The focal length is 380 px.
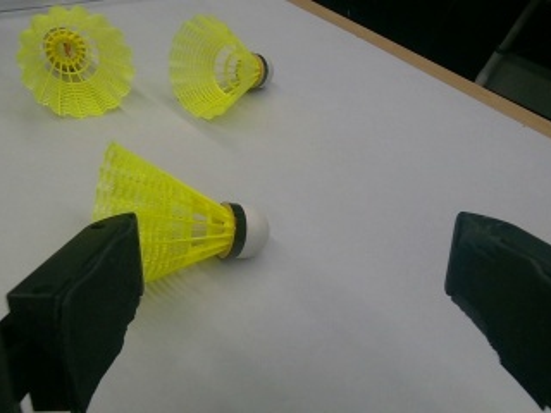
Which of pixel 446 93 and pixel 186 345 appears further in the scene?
pixel 446 93

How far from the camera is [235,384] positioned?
0.148 meters

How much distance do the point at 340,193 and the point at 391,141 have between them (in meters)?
0.087

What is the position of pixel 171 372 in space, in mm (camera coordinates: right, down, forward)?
(-41, 65, 145)

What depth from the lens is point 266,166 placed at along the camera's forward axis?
24.4cm

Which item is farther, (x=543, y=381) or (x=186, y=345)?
(x=186, y=345)

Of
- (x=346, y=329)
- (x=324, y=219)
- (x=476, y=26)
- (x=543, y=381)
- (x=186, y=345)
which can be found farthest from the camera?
(x=476, y=26)

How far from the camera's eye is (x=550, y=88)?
1.426 meters

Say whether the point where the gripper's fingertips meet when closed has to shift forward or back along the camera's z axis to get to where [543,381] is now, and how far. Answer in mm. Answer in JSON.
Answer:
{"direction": "back", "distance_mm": 45}

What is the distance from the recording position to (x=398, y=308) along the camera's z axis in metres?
0.191

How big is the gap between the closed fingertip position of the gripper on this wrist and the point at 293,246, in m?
0.091

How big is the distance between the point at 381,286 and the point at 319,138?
0.125 metres

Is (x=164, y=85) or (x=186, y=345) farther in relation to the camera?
(x=164, y=85)

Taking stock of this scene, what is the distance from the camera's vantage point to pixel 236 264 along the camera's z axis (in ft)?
0.612

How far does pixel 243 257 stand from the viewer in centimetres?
18.0

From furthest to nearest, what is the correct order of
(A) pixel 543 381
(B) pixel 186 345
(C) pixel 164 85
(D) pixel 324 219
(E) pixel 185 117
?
(C) pixel 164 85 > (E) pixel 185 117 > (D) pixel 324 219 > (B) pixel 186 345 > (A) pixel 543 381

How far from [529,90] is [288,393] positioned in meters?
1.720

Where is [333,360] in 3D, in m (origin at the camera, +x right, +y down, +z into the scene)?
(0.025, 0.067, 0.164)

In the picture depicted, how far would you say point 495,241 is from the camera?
80mm

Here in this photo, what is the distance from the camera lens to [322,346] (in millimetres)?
168

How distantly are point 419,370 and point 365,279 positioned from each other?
49 mm

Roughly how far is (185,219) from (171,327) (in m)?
0.047

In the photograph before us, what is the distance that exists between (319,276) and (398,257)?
5.3 centimetres

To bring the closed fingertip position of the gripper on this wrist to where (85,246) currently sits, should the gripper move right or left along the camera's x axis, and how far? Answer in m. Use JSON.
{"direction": "left", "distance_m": 0.043}

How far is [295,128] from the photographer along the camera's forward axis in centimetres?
28.1

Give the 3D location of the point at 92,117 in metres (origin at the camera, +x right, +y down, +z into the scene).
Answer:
(-0.119, -0.058, 0.238)

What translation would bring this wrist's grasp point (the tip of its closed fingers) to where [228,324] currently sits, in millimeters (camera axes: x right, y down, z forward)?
(-25, 45, 51)
